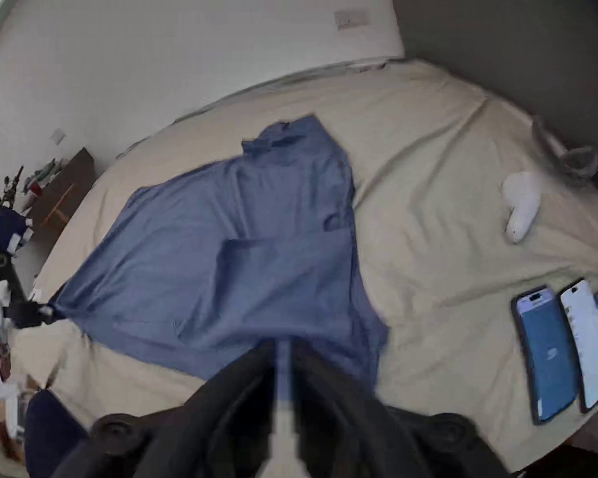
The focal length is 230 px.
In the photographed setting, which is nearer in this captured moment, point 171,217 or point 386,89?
point 171,217

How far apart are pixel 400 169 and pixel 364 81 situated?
22.51 inches

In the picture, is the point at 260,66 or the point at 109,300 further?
the point at 260,66

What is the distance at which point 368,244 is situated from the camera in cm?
28.5

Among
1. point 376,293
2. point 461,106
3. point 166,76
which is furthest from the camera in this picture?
point 166,76

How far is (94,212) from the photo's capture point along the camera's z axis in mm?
710

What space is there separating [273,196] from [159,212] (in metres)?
0.309

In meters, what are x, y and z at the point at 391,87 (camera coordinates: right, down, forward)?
(0.306, -0.485, 0.604)

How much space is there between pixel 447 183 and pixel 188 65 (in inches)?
54.05

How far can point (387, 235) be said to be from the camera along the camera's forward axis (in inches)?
11.23

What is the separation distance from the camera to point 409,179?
1.098 ft

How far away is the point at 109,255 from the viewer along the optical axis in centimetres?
44.3

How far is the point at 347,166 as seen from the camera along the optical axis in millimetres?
384

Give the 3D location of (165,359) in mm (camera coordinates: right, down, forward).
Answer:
(-176, 161, 245)

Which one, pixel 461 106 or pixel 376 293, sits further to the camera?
pixel 461 106

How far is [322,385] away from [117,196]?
0.973m

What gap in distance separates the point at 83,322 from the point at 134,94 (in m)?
1.399

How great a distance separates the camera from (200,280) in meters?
0.316

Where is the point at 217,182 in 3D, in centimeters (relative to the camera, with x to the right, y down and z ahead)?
(-18.3, -13.0, 48.7)

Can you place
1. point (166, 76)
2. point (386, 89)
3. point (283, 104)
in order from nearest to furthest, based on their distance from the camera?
point (386, 89), point (283, 104), point (166, 76)

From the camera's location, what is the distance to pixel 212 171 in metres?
0.526

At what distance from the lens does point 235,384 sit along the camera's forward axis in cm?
6.7

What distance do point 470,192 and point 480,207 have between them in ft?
0.110
